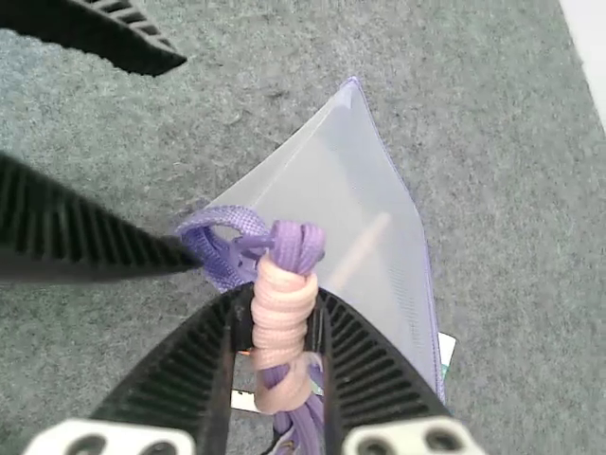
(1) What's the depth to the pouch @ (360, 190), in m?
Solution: Looks like 0.318 m.
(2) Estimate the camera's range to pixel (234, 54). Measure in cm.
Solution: Close to 30.8 cm.
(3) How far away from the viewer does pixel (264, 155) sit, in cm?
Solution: 30.6 cm.
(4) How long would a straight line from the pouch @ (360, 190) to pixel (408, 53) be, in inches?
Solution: 5.2 in or so.
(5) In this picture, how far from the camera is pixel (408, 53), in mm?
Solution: That's 357 mm.
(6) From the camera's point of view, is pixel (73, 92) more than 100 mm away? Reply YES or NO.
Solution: YES
